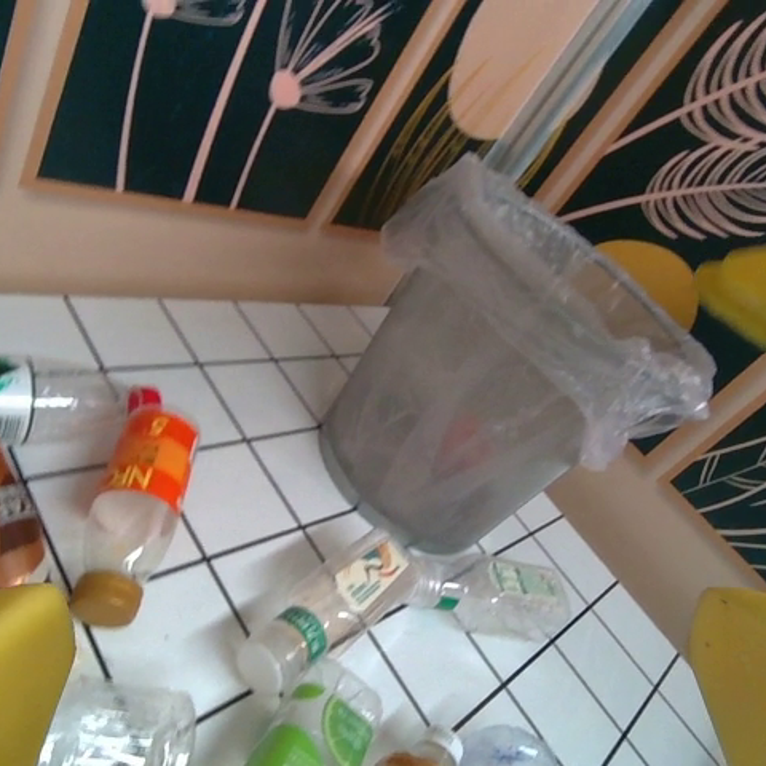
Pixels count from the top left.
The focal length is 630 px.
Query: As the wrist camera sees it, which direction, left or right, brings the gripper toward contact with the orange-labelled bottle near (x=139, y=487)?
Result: left
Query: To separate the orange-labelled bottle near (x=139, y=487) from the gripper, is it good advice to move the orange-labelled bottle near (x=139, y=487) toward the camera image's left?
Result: yes
